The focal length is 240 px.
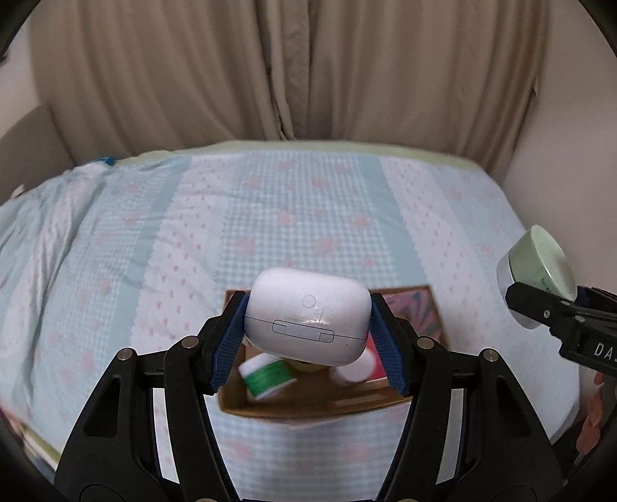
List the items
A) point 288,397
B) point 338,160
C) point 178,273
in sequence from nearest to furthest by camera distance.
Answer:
1. point 288,397
2. point 178,273
3. point 338,160

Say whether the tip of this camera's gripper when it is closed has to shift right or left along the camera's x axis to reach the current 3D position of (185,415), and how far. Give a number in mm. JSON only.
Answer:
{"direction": "left", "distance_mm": 32}

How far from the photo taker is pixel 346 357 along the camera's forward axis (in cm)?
10.4

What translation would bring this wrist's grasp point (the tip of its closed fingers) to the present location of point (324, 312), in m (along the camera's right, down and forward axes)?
(0.008, -0.002, -0.027)

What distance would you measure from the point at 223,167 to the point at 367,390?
2.181 feet

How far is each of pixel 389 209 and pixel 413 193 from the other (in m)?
0.11

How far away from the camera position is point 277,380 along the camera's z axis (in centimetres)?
27.0

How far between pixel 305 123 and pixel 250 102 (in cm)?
20.7

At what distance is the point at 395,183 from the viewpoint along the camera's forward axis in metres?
0.63

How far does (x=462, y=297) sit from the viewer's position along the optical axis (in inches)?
17.26

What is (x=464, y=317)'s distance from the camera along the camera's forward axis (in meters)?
0.41

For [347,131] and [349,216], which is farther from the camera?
[347,131]

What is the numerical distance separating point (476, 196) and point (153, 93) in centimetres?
107.4

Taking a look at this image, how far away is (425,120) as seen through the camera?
2.143 ft

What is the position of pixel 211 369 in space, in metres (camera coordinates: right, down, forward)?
(-0.031, 0.042, 0.065)

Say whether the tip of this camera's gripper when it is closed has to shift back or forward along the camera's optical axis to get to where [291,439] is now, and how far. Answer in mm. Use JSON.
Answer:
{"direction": "forward", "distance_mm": 135}

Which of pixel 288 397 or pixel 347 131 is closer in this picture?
pixel 288 397

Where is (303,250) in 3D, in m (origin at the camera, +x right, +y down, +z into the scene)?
(-0.009, 0.020, 0.501)

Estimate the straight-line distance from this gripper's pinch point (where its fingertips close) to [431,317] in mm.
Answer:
288

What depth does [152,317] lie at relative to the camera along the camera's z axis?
1.224 feet

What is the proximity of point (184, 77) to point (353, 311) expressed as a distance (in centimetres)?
73.2

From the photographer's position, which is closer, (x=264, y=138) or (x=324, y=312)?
(x=324, y=312)

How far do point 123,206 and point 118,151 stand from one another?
0.799 feet

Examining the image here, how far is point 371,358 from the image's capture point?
0.26m

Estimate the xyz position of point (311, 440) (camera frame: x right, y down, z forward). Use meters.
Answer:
(0.005, 0.302, 0.265)

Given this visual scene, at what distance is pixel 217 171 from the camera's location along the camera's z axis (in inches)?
25.25

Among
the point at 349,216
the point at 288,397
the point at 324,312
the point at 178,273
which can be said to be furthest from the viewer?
the point at 349,216
